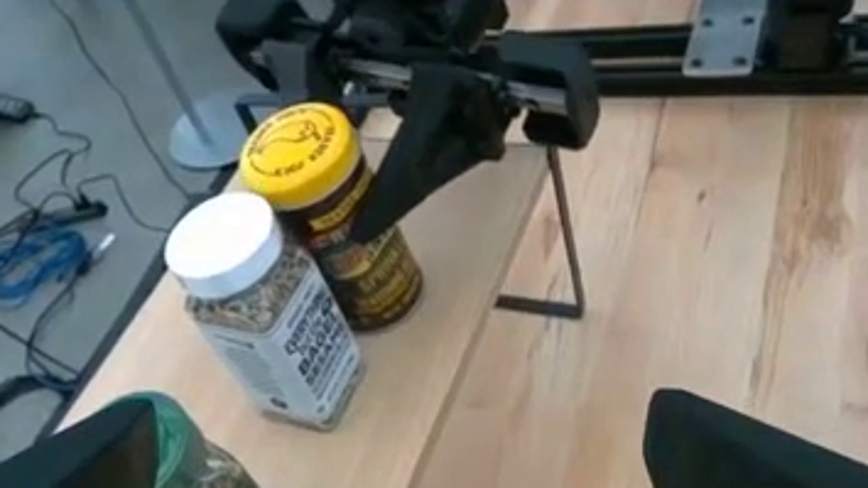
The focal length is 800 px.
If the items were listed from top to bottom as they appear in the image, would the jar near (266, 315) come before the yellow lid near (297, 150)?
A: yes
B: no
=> B
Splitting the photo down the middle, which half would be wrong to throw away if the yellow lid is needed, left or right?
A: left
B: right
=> A
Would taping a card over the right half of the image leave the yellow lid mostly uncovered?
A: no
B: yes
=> B
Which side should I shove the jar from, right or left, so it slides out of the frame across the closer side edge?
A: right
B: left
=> A
